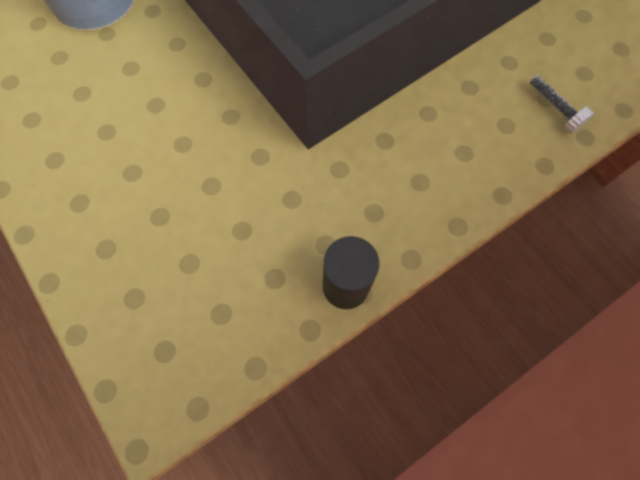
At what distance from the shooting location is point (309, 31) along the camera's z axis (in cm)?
35.7

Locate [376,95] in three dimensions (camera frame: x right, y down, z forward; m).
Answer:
(0.039, -0.100, 0.324)

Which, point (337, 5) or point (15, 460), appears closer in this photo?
point (337, 5)

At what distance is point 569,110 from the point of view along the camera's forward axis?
32.4 centimetres

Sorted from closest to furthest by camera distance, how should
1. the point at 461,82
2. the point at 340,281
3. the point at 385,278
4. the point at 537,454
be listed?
the point at 340,281, the point at 385,278, the point at 461,82, the point at 537,454

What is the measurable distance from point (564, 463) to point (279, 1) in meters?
0.576

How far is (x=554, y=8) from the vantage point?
0.369 m

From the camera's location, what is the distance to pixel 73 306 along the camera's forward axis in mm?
289

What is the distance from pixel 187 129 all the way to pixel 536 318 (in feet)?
3.355

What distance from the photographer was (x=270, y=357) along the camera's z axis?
27.9cm

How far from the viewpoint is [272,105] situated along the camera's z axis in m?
0.336

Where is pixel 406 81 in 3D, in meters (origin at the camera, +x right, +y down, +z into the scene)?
(0.062, -0.114, 0.336)

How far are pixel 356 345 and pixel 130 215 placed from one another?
0.847m

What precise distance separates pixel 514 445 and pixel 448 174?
56.1 centimetres

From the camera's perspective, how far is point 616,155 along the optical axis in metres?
1.132

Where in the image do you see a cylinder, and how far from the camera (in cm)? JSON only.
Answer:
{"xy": [349, 271], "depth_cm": 24.3}

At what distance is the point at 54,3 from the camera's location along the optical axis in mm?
334

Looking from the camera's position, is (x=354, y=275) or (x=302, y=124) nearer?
(x=354, y=275)
